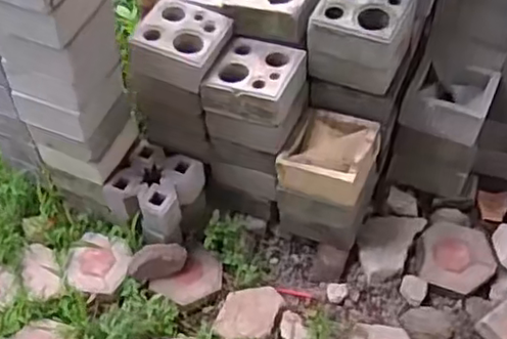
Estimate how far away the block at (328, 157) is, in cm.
163.1
